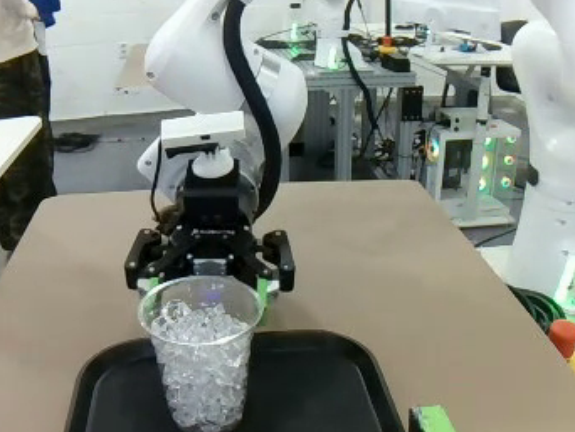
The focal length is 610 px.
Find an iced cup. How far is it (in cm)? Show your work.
Location: (202, 320)
Endpoints: (177, 424), (208, 278)
Span in the image = sqrt((208 - 177)^2 + (424 - 278)^2) = 149 px
True span: about 11.8 cm
Distance from the camera = focal length * true span / span in the image = 610 * 11.8 / 149 = 48.3 cm
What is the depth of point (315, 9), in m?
2.523
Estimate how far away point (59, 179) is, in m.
3.399
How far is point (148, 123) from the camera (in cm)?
412.8
